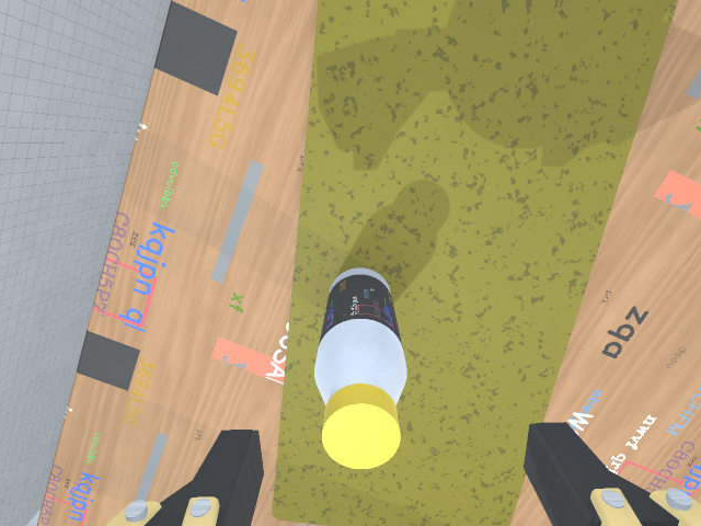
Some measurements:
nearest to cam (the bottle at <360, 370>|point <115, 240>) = the bottle at <360, 370>
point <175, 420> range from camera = 0.325 metres
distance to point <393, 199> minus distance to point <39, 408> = -0.697 metres
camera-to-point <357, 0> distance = 0.234 metres
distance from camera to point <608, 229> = 0.273 metres
